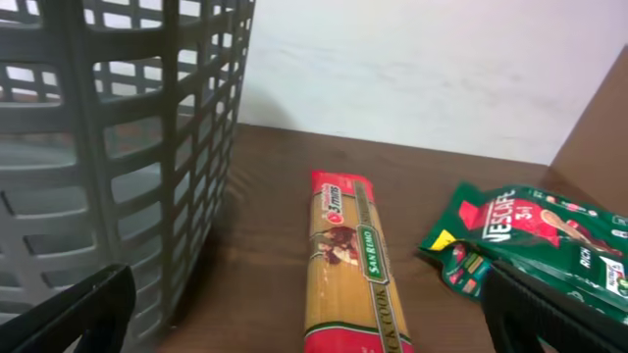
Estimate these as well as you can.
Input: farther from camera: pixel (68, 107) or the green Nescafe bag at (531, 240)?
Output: The green Nescafe bag at (531, 240) is the farther one.
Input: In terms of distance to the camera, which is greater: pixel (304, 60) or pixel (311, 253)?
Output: It's pixel (304, 60).
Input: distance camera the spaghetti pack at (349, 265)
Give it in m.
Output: About 0.295 metres from the camera.
